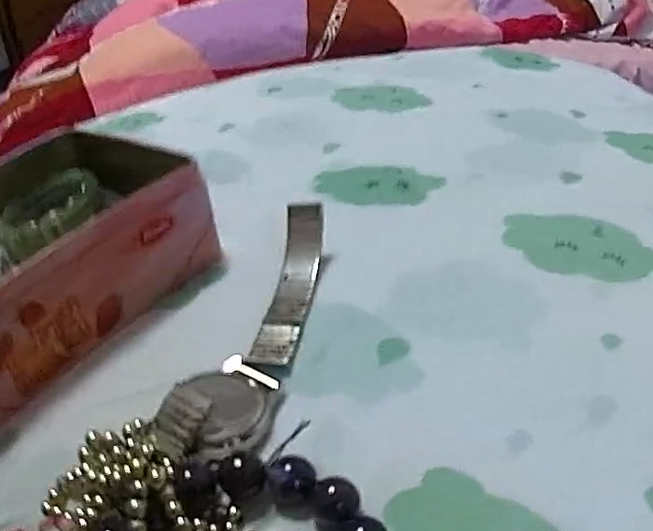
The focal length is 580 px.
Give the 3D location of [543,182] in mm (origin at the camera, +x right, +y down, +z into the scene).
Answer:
(105, -45, 270)

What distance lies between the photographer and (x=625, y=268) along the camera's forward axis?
0.209 meters

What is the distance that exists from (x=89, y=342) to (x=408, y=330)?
12.5 centimetres

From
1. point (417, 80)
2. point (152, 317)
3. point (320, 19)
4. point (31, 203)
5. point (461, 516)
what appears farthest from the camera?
point (320, 19)

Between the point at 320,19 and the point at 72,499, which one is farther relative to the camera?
the point at 320,19

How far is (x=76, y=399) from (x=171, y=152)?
11.6 cm

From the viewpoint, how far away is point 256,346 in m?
0.201

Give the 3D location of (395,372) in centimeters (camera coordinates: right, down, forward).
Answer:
(2.2, 3.5, 18.2)

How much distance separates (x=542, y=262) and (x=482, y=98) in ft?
0.595

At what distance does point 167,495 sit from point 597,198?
0.226m

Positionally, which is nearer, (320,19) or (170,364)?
(170,364)

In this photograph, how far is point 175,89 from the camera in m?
0.908

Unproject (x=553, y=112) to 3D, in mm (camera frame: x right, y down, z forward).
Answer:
(139, -103, 336)

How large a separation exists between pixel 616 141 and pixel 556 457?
0.741ft

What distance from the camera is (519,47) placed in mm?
1035

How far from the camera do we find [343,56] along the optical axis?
0.979 meters

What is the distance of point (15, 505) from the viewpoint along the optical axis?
158 mm

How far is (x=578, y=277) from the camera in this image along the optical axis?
20.9 centimetres

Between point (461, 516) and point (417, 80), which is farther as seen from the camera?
point (417, 80)

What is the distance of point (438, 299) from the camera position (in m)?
0.209

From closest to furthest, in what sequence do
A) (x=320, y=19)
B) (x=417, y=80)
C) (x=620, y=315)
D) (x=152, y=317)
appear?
(x=620, y=315) → (x=152, y=317) → (x=417, y=80) → (x=320, y=19)

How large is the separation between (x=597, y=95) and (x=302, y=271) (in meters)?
0.261

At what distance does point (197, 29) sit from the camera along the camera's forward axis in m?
0.932
